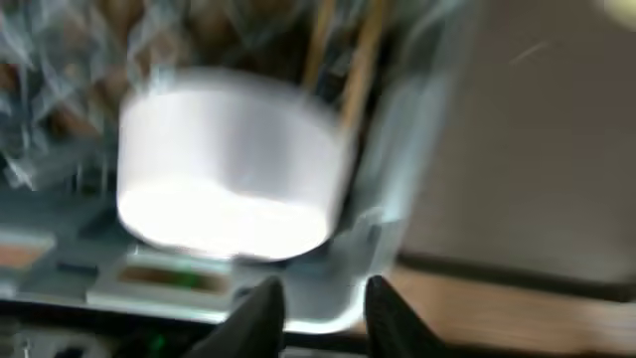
The small white cup seen at (229, 170) appears at a camera distance of 0.120 meters.
Straight-line distance, the small white cup seen at (229, 170) to the wooden chopsticks seen at (363, 65): 0.115 meters.
Between the spot at (202, 213) and the spot at (50, 16), the one closer to the camera is the spot at (202, 213).
As for the spot at (43, 79) and the spot at (255, 232), the farther away is the spot at (43, 79).
The camera sees the wooden chopsticks seen at (363, 65) at a depth of 0.193 meters.
From the lens, the spot at (489, 200) is about 0.257 meters away.
